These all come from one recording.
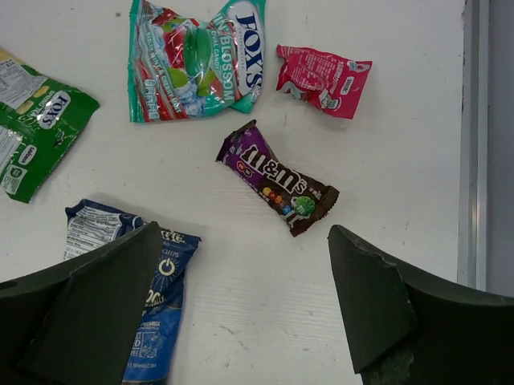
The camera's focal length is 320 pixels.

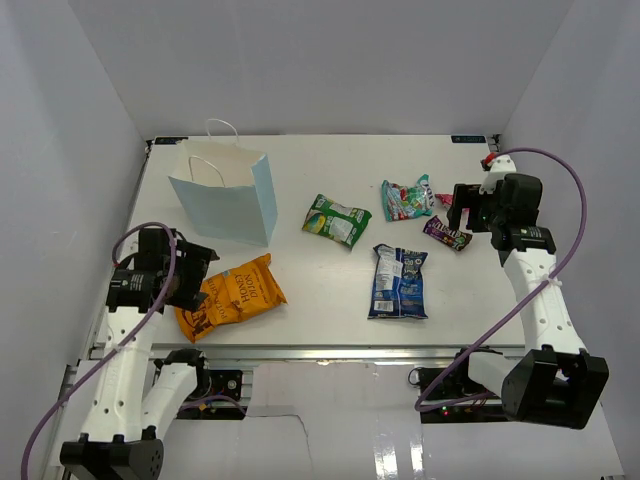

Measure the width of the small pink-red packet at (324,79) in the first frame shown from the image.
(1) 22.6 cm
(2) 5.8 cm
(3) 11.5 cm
(2)
